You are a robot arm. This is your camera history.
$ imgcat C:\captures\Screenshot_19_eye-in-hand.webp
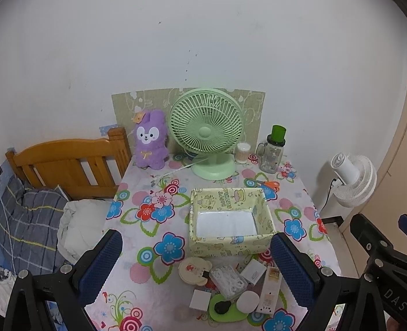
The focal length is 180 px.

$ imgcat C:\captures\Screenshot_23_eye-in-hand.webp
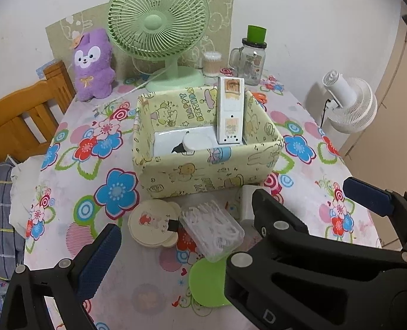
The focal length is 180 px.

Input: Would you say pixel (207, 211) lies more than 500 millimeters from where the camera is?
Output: No.
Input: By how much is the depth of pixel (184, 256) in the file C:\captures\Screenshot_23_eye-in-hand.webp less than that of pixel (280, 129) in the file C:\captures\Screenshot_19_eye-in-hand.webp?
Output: 360 millimeters.
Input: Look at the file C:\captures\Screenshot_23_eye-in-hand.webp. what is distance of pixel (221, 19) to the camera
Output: 440 millimeters.
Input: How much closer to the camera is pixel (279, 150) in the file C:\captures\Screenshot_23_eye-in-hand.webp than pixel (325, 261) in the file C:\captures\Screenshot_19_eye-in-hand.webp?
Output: 139 millimeters.
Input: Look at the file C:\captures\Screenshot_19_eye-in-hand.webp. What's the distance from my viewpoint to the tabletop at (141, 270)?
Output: 367 millimeters.
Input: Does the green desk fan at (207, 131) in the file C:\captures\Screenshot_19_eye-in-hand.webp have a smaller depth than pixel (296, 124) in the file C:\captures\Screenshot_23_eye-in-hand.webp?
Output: No.
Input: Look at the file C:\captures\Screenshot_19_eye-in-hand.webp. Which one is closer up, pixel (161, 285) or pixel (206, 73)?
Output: Pixel (161, 285).
